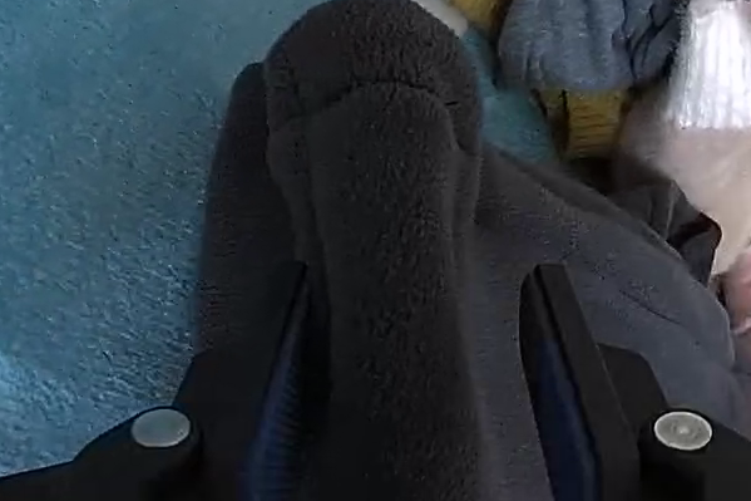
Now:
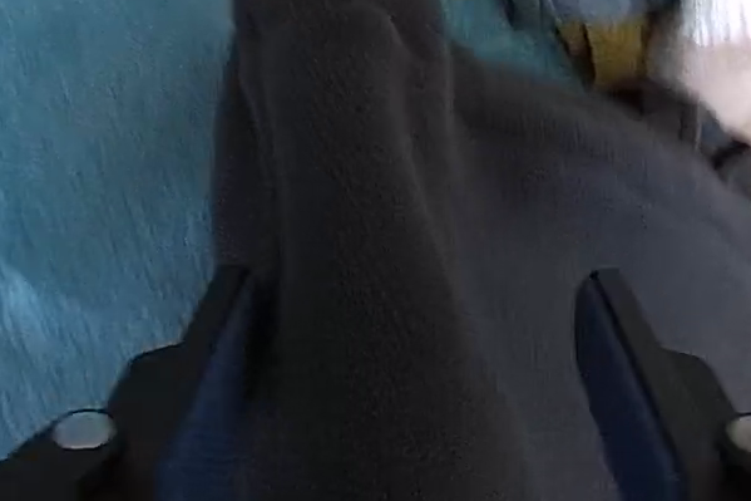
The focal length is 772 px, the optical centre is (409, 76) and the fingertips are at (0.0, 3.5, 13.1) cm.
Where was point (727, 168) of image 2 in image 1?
[689, 246]
